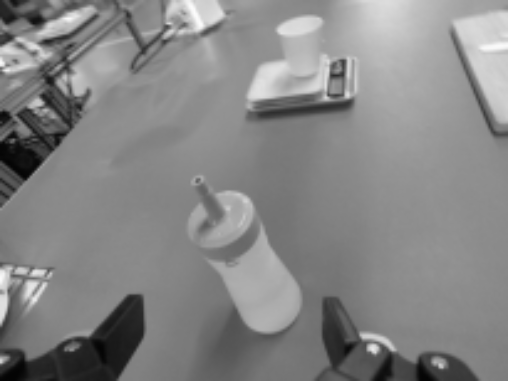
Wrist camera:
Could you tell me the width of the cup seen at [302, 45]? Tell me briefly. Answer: Approximately 6.6 centimetres.
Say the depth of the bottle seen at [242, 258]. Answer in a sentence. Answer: Its depth is about 22.5 centimetres.
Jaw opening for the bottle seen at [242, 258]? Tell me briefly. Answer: Close to 4.8 centimetres.
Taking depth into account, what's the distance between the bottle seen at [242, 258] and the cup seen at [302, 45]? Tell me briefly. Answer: Approximately 42.3 centimetres.
